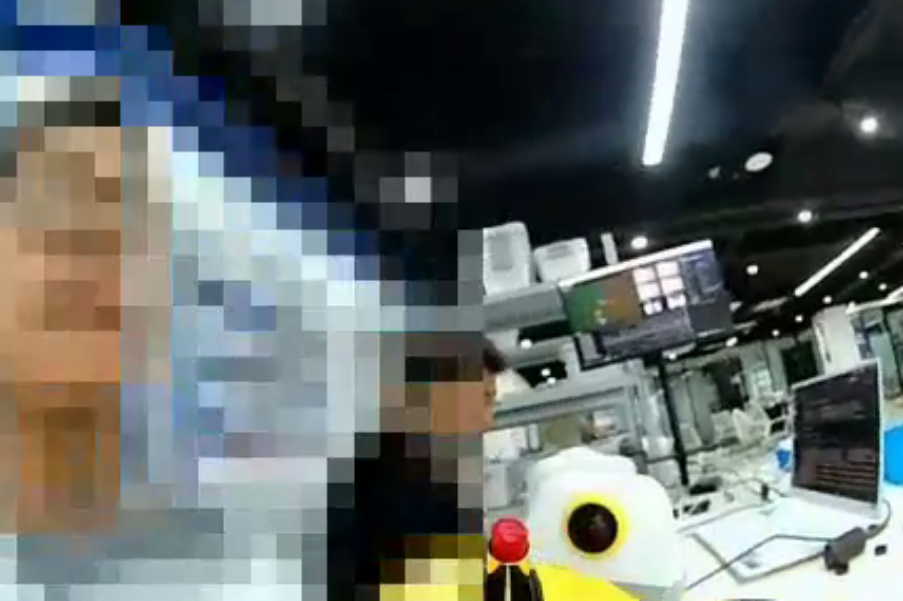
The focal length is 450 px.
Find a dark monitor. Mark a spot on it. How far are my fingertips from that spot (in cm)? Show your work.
Where the fingertips would meet: at (554, 533), depth ≈ 12.8 cm
Dark monitor: at (633, 308), depth ≈ 164.6 cm
Forward = object depth - fingertip depth = 164.6 - 12.8 = 151.8 cm
Right of the fingertips ≈ 43.2 cm
Down from the fingertips ≈ -21.8 cm
Straight-line distance = √(forward² + right² + down²) = √(151.8² + 43.2² + (-21.8)²) = 159.3 cm
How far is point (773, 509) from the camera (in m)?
0.83
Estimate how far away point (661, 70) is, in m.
1.78
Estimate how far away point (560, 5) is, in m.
1.67
